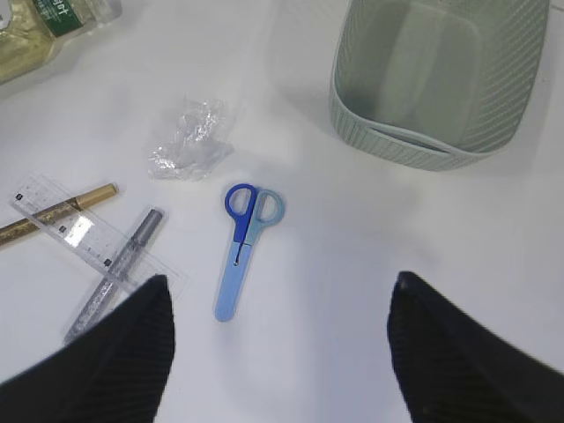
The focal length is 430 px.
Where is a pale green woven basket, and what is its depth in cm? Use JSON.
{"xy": [441, 79], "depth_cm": 43.7}
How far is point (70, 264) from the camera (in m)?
0.389
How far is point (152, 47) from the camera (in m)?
0.444
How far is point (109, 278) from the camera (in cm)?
37.1
